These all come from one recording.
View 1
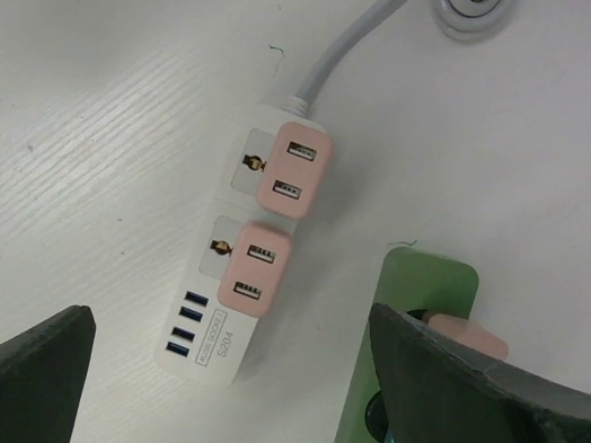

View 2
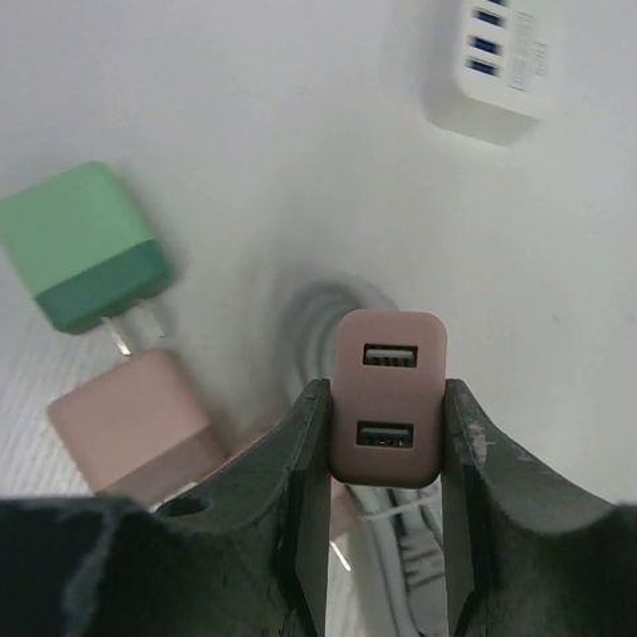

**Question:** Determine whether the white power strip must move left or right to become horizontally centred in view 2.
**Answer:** left

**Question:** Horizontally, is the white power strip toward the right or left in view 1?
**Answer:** left

